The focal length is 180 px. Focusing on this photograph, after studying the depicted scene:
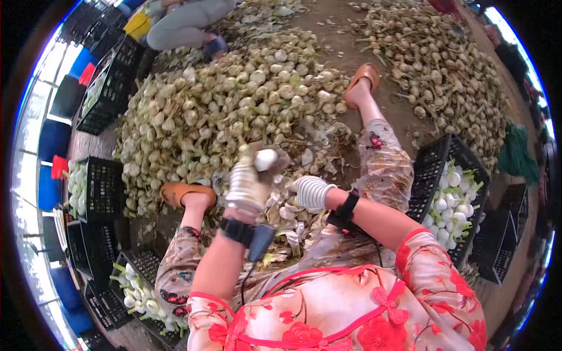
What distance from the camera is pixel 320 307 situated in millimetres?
191

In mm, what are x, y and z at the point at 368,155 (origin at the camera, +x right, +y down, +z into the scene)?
(233, -86, 464)

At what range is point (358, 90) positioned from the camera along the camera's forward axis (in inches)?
23.20

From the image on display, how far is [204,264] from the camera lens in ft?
0.899

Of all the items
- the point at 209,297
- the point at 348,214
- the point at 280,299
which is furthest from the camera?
the point at 348,214

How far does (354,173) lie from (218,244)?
0.538m

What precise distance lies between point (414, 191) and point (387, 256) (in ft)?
1.046

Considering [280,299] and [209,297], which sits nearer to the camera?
[280,299]

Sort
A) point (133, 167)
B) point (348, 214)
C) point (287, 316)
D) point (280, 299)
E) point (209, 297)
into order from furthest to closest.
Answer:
point (133, 167) > point (348, 214) > point (209, 297) > point (280, 299) > point (287, 316)

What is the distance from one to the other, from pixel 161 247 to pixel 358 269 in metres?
0.865

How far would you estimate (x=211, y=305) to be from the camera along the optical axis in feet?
0.747

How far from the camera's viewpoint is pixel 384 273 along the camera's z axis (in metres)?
0.203

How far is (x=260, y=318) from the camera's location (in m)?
0.195

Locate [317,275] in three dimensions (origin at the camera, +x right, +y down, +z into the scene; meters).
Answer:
(0.060, 0.166, 0.303)

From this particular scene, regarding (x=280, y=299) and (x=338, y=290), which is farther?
(x=280, y=299)

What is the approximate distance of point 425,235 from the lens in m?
0.234

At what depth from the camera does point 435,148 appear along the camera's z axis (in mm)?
483

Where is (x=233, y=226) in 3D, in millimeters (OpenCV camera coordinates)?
(-85, 68, 285)

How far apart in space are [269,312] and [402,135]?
2.624 feet

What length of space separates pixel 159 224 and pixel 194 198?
11.84 inches

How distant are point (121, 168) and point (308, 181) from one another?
86.4 centimetres

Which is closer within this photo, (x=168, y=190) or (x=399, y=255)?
(x=399, y=255)

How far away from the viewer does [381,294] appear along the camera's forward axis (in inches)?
6.58
